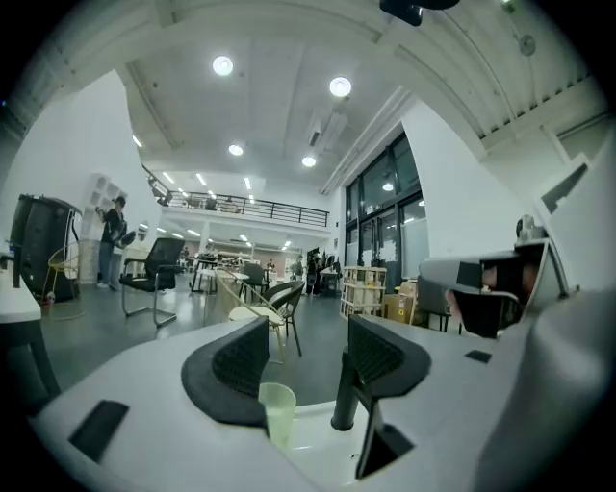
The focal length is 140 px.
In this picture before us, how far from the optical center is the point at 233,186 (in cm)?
606.9

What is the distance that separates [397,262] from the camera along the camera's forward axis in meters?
2.88

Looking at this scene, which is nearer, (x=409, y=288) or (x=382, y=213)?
(x=409, y=288)

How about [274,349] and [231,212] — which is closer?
[274,349]

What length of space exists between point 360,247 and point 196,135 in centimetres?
723.7

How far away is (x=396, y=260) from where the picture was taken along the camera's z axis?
2.98 meters

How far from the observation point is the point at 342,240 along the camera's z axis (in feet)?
17.72

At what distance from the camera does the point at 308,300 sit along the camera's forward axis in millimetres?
3541

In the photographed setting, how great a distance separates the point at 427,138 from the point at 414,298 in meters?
2.87

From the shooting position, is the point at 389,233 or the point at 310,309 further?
the point at 389,233

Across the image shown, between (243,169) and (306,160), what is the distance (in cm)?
284.1

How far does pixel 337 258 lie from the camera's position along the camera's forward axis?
5.27 m

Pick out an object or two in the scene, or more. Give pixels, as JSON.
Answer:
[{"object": "green cup", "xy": [277, 412]}, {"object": "black cup", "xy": [344, 393]}]

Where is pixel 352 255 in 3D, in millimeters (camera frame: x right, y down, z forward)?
(1509, 365, 4908)

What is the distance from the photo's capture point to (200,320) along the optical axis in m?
1.37

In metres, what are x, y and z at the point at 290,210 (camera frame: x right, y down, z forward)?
(-0.803, -1.428, 5.988)

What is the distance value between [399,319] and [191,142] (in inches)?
322.61

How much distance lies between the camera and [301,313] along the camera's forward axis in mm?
2352
